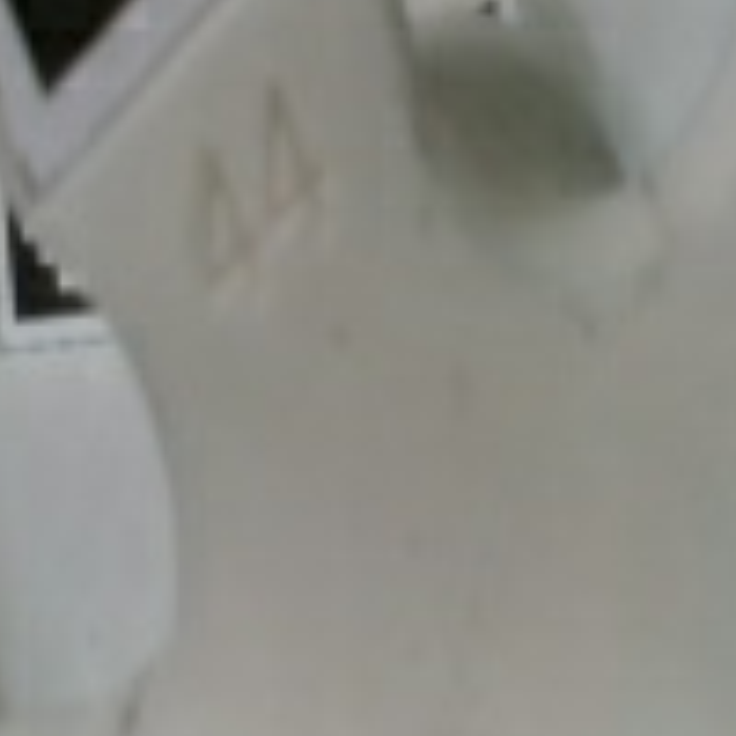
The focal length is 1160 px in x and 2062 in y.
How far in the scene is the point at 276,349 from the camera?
0.07 m

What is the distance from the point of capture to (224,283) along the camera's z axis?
0.07 meters

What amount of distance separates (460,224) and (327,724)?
2.1 centimetres

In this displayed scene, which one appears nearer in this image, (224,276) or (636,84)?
(224,276)

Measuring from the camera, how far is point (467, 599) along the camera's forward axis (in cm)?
7.7

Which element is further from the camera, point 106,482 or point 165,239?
point 106,482

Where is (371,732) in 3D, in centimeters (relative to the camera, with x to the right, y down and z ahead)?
(0.0, 1.4, 7.9)

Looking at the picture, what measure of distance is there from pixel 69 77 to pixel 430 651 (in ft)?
0.10

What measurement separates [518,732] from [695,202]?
23 mm

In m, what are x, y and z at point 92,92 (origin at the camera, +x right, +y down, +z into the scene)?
(-0.017, -0.010, 0.073)

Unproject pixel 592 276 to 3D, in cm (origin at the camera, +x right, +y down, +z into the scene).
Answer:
(1.4, -0.3, 7.2)

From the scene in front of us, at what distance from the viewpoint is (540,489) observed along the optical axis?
0.07 metres

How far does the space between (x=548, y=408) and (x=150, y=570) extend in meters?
0.13

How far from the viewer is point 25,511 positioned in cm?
19.5

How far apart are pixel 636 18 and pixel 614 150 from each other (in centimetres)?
1.2

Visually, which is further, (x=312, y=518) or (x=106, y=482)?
(x=106, y=482)

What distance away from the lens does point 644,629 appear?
7.5 centimetres

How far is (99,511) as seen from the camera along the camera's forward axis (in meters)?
0.20

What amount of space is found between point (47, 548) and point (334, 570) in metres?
0.13

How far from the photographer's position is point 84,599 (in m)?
0.20

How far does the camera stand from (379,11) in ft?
0.23
